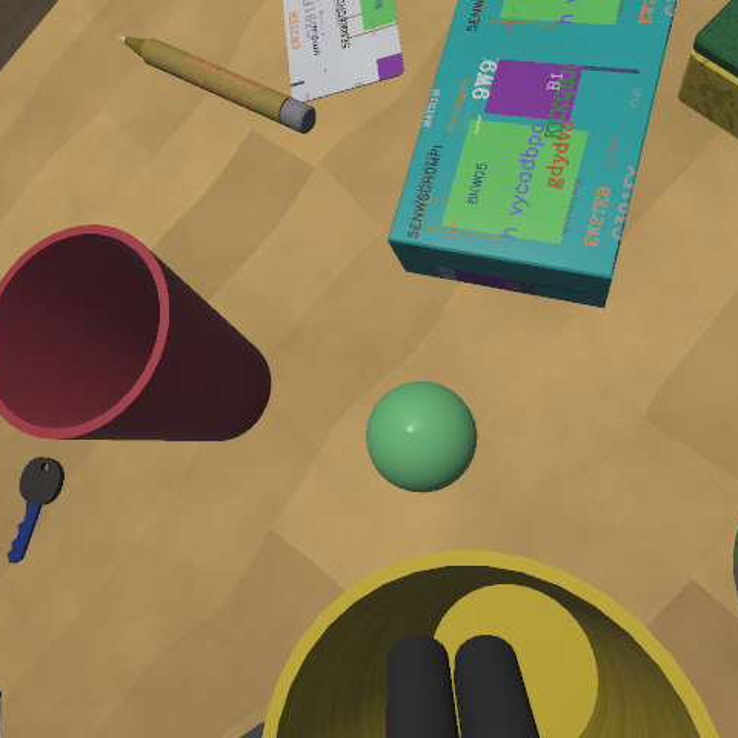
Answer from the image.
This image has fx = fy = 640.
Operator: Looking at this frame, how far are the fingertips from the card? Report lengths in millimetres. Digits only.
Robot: 280
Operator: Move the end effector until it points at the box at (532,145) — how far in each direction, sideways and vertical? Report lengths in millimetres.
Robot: 40 right and 103 up
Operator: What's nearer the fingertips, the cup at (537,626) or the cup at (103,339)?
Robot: cup at (537,626)
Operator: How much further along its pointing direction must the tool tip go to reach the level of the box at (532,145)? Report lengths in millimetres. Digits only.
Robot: 146
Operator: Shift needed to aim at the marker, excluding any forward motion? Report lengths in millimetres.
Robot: 88 left and 139 up
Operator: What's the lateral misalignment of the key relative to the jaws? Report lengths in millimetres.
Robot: 169 left
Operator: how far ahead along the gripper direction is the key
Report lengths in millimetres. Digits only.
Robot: 166
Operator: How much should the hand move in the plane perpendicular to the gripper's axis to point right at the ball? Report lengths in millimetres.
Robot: 0 left and 7 up
